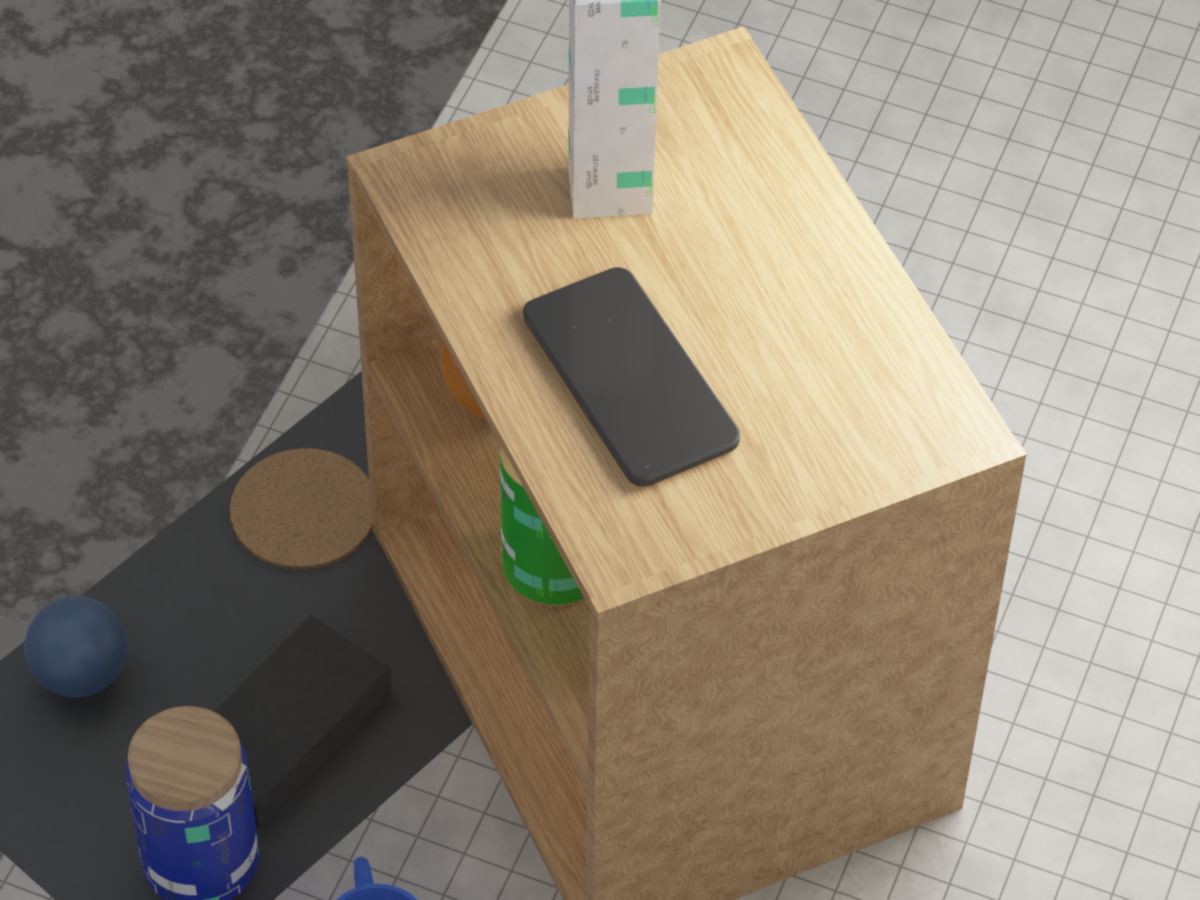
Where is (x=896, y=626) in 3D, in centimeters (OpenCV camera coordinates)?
(17.4, 10.3, 205.2)

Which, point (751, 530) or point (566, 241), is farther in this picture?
point (566, 241)

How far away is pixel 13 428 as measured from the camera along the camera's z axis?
11.703ft

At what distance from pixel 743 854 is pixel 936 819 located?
152 millimetres

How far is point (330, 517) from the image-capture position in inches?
94.56

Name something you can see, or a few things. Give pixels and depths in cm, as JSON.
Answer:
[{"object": "coaster", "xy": [302, 509], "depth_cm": 240.6}, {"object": "ball", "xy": [75, 646], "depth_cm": 226.7}]

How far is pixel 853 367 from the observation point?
2003 mm

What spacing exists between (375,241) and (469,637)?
318 millimetres

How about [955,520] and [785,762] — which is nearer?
[955,520]

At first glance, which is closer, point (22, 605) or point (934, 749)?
point (934, 749)

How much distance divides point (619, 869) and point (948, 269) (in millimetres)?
617

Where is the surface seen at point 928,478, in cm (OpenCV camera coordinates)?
(18.3, 1.6, 195.5)

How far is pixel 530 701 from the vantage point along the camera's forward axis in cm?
230.6

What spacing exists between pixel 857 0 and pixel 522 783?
29.84 inches

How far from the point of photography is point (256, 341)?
11.939ft

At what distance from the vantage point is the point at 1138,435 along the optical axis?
8.063 ft

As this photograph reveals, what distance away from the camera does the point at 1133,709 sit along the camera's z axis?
2320mm

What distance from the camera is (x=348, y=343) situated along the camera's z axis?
2.499 m
